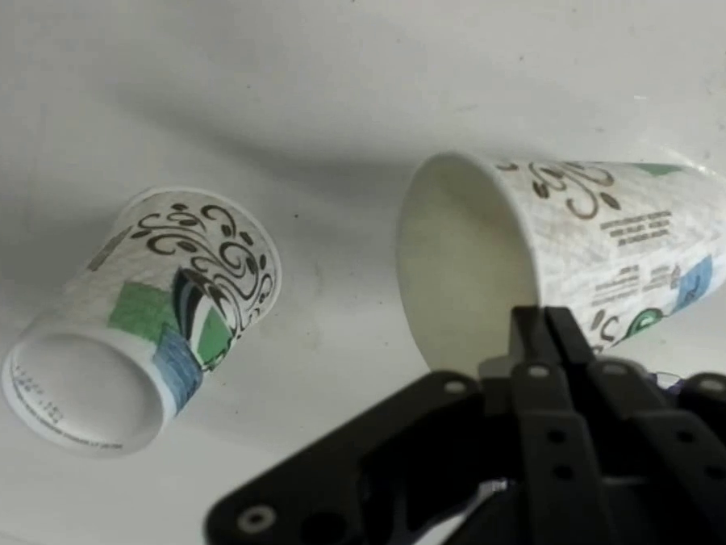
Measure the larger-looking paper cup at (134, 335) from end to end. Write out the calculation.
Physical span: about 13.0 cm
Edges: (49, 440), (238, 208)
Span in the image = sqrt((238 - 49)^2 + (440 - 208)^2) = 299 px
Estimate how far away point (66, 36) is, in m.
0.263
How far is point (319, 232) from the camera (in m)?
0.307
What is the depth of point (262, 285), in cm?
29.8
